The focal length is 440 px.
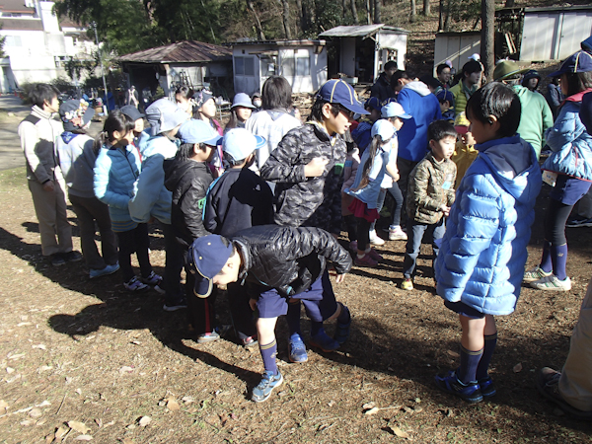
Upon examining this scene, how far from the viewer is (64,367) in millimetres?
3727

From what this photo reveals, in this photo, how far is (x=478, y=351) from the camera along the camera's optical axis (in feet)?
8.93

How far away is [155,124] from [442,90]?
197 inches

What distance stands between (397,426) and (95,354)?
2679 mm

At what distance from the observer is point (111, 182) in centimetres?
460

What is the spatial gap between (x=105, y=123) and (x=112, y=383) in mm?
2683

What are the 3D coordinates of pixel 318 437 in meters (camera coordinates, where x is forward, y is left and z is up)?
(2.78, -0.14, -1.38)

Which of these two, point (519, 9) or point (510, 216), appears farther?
point (519, 9)

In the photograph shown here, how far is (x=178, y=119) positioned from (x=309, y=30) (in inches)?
1340

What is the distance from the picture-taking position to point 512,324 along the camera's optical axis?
12.8 ft

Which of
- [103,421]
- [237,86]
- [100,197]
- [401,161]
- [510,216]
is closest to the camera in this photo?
[510,216]

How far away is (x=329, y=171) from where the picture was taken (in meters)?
3.69

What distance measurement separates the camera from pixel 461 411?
2848mm

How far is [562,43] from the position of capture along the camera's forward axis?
2316cm

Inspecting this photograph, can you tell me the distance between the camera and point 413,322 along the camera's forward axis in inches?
160

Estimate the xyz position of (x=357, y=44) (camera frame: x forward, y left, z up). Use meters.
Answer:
(28.84, -4.08, 11.71)

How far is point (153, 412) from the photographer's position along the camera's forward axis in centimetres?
315

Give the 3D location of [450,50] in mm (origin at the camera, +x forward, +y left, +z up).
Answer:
(27250, -9645, 10692)

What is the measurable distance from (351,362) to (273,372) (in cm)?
72

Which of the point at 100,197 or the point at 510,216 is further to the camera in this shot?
the point at 100,197

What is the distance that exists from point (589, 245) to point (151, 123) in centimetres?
556

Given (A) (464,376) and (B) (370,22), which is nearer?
(A) (464,376)

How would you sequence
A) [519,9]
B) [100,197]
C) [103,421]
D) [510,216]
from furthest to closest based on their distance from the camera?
[519,9]
[100,197]
[103,421]
[510,216]
